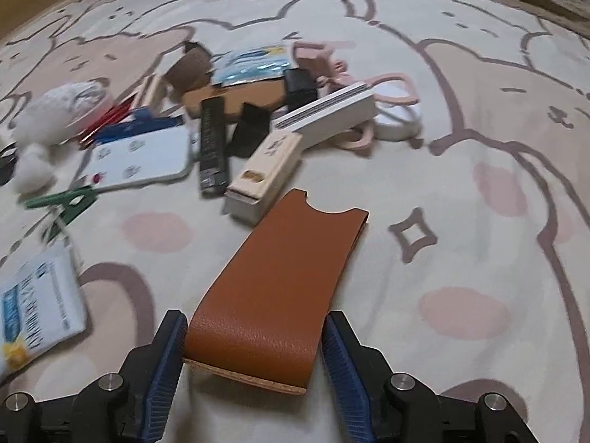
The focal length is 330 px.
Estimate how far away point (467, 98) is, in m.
0.227
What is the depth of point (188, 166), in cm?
20.8
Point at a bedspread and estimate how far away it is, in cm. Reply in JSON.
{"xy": [515, 261], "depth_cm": 14.0}
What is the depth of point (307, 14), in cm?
35.7
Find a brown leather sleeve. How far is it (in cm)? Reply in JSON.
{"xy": [257, 324], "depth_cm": 11.3}
